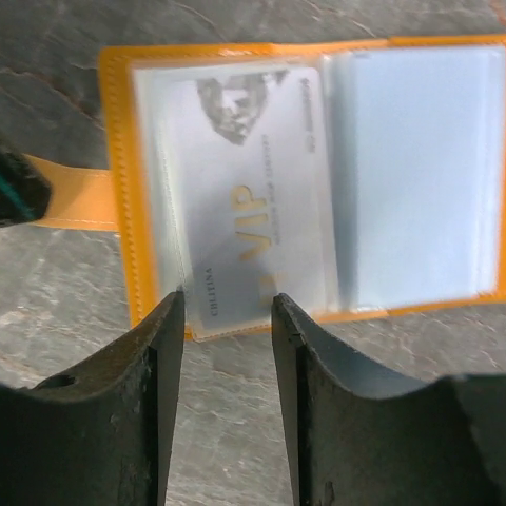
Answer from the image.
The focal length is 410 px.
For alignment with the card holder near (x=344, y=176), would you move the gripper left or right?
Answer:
Right
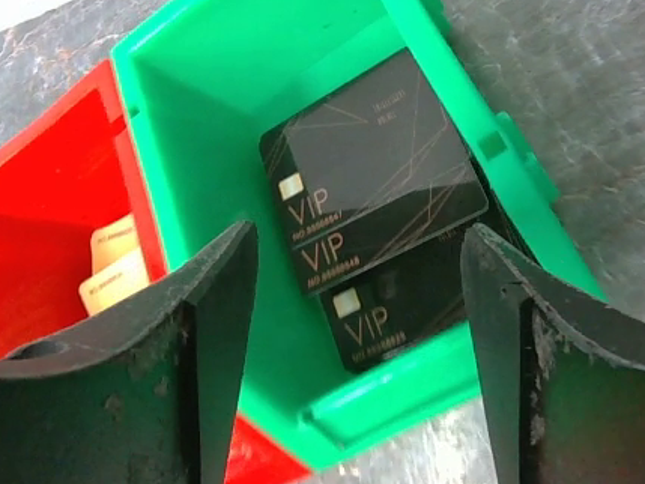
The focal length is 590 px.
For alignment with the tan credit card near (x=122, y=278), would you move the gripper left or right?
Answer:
Left
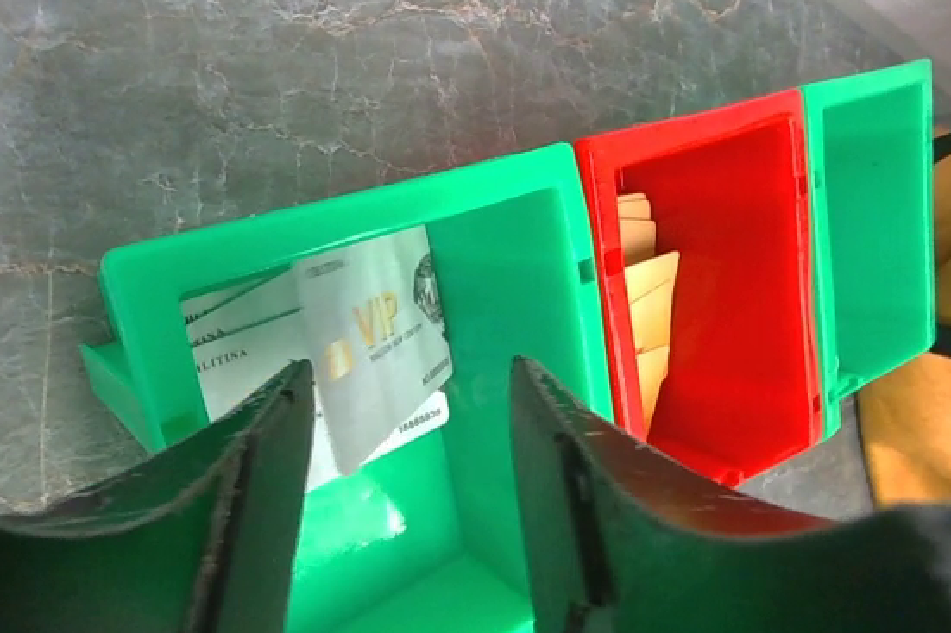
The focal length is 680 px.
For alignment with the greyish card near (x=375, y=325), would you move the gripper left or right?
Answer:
Left
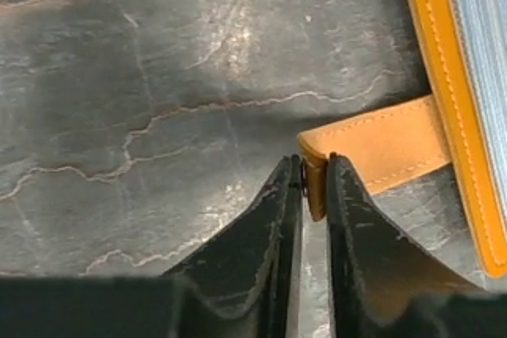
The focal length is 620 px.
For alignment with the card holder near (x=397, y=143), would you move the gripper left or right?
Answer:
Right
